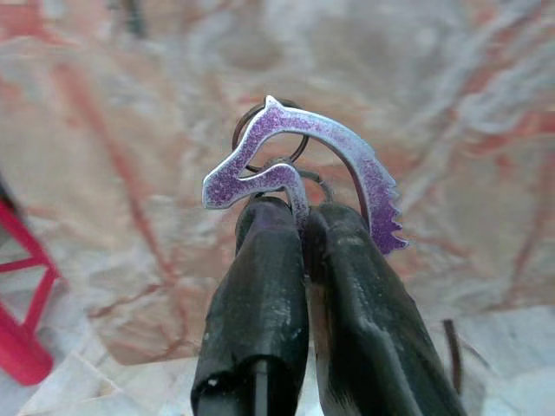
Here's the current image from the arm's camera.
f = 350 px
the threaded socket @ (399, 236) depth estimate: Not in the image.
purple horse-head metal key fob position in the image: (290, 178)
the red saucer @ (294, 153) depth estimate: Not in the image.
